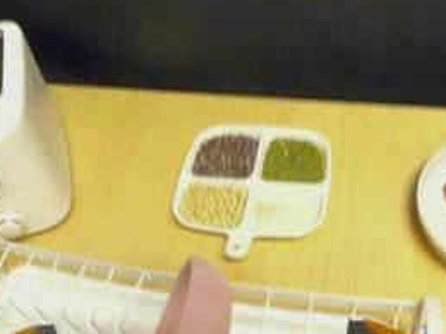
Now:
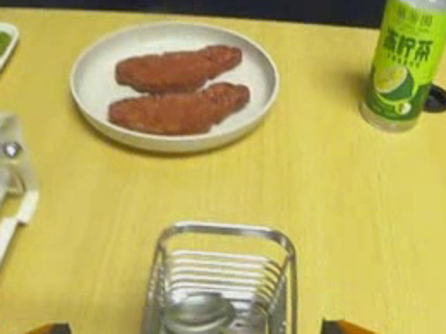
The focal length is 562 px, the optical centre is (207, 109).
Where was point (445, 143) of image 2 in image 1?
out of view
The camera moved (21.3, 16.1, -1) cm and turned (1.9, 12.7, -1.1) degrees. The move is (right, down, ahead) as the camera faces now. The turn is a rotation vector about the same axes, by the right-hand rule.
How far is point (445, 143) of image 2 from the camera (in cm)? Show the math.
Match in image 1: out of view, so can't triangulate
Depth by eye ~ 48.8 cm
